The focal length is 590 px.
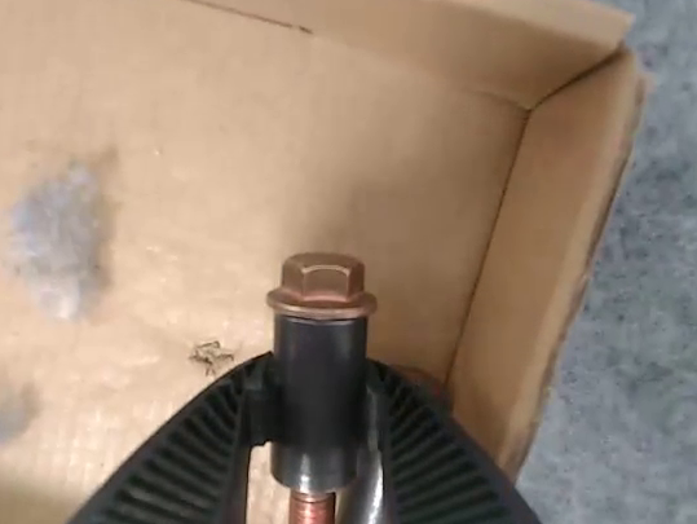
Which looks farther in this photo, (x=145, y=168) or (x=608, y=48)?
(x=145, y=168)

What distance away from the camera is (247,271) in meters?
0.156

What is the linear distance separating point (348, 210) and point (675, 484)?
0.361 ft

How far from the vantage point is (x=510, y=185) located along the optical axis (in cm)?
14.7

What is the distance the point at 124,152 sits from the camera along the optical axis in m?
0.154

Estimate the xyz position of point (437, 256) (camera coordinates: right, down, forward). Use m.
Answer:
(0.023, -0.001, 0.152)

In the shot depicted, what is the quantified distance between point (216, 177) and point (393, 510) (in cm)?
9.8

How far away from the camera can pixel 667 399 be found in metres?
0.148

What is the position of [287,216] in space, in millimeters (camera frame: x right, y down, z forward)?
(-16, -12, 153)

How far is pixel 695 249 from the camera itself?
0.467ft

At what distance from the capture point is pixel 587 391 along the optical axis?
14.9 cm

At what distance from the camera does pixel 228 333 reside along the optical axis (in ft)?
0.522

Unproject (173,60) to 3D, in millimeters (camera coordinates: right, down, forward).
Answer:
(-44, -51, 150)

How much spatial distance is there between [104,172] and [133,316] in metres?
0.039

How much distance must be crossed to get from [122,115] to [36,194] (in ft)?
0.107

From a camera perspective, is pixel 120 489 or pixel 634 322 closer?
pixel 120 489

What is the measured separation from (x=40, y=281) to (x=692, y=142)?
17.0 cm

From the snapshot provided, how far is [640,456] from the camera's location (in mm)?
151

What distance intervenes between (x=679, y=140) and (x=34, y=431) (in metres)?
0.188

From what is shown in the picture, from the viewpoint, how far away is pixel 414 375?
15.3 cm

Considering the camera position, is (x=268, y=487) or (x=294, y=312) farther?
(x=268, y=487)
